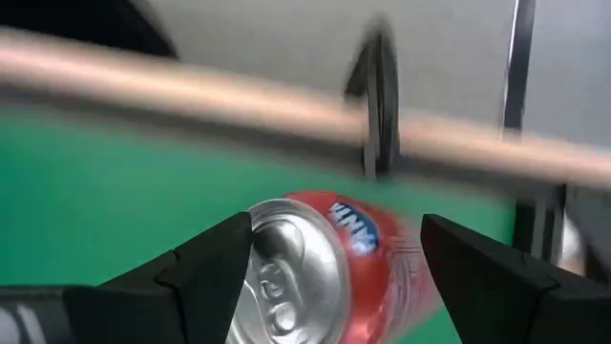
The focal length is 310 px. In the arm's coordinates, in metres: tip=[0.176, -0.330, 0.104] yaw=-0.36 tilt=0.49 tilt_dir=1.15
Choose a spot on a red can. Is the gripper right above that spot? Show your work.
Red can: pixel (320, 272)
Spot straight below the gripper: (318, 220)
Gap right in the image ≈ -0.005 m
Gap up in the image ≈ -0.019 m
Image right, in the arm's axes = (cos(yaw), sin(yaw)) = (cos(-0.36), sin(-0.36)) = (0.936, -0.352)
Image up, in the arm's axes = (-sin(yaw), cos(yaw)) = (0.352, 0.936)
Move = gap right × image right + gap up × image up = -0.005 × (0.936, -0.352) + (-0.019) × (0.352, 0.936) = (-0.011, -0.016) m
New position = tip + move = (0.176, -0.330) + (-0.011, -0.016) = (0.165, -0.346) m
Distance to move = √((-0.011)² + (-0.016)²) = 0.019 m
Lined up (within 0.02 m)? 0.019 < 0.02, so yes
